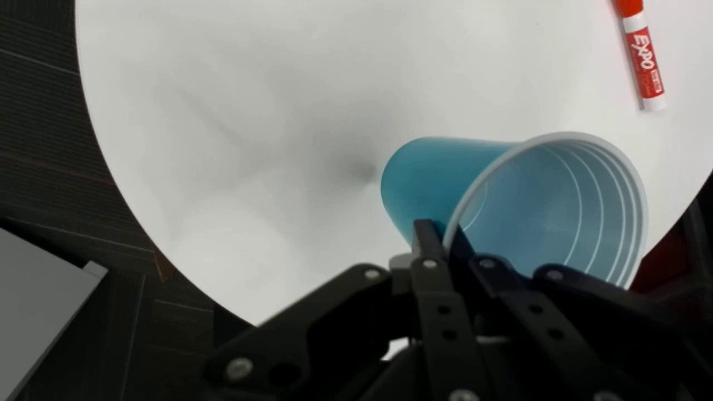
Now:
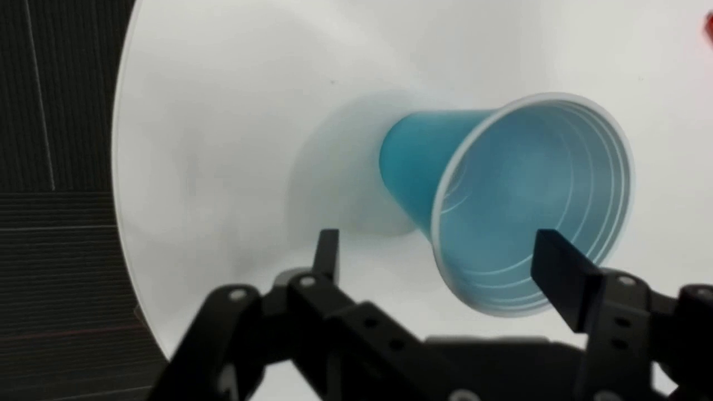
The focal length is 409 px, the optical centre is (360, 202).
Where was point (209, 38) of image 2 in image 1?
out of view
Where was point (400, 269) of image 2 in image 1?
[289, 115]
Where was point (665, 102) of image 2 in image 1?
[558, 51]
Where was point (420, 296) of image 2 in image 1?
[301, 145]
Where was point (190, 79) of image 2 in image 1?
out of view
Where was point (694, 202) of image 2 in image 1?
hidden
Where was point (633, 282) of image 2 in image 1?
on the gripper
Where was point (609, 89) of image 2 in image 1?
[506, 19]
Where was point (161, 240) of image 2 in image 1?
[103, 16]
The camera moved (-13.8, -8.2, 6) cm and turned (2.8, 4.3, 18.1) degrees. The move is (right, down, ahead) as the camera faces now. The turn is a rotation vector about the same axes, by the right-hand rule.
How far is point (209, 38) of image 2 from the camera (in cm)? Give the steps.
Match in image 1: out of view, so can't triangulate
Depth ≈ 22.6 cm
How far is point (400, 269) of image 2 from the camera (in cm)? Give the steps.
Match in image 1: (289, 115)
Lens distortion: small
With the camera's turn undone = (289, 115) rotated by (-2.8, -4.3, -18.1) degrees = (237, 165)
Parallax in x = 237 − 400 = -163 px
Pixels from centre = 237 − 360 = -123 px
Depth = (focal length × move right − pixels from centre × move ahead) / parallax = (409 × (-13.8) − (-123) × 6) / (-163) = (-5644.2 − (-738)) / (-163) = -4906.2 / (-163) = 30.1 cm
